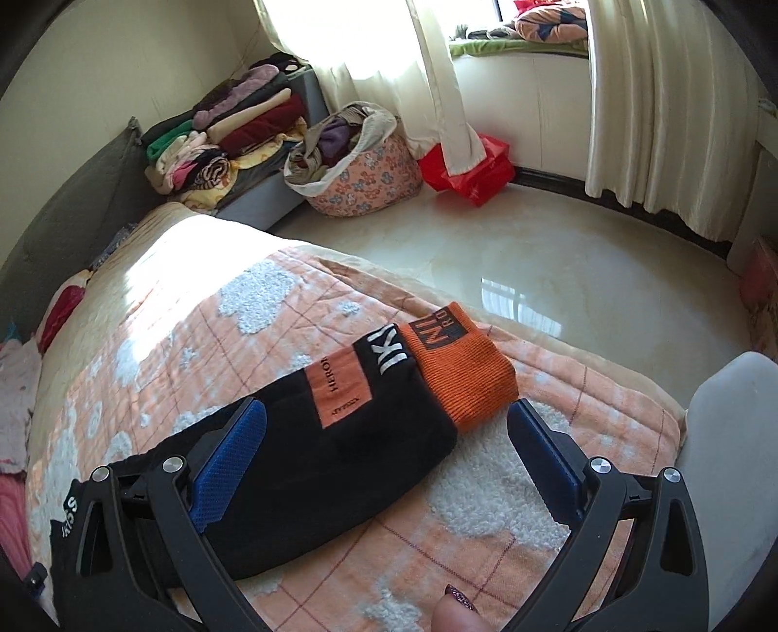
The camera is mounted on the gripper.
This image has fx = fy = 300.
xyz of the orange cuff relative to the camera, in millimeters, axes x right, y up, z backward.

(48, -34, -164)

